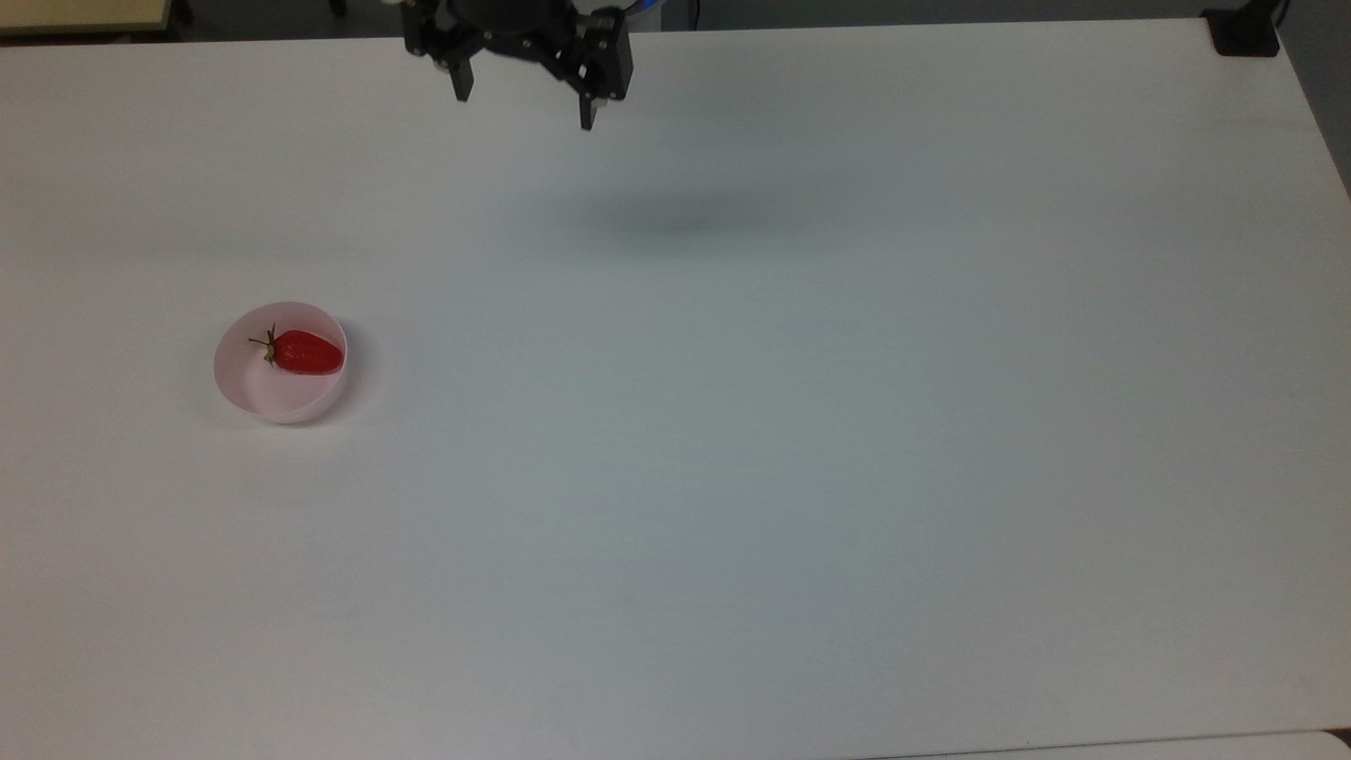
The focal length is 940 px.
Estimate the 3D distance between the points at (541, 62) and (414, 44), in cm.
9.3
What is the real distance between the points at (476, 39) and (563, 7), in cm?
6.5
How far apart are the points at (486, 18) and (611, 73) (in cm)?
9.2
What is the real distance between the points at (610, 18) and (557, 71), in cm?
5.1
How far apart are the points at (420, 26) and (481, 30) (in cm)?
5.0
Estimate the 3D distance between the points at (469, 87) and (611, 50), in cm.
14.3
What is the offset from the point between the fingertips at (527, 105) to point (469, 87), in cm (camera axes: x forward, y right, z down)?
-0.1, -4.2, -1.3
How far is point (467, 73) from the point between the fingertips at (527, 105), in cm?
4.7
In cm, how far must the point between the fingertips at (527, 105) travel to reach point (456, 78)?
5.4
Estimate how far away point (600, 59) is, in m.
0.60
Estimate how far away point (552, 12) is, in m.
0.56
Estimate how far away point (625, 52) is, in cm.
61.6
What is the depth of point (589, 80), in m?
0.63
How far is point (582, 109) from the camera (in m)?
0.65
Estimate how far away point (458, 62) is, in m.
0.65
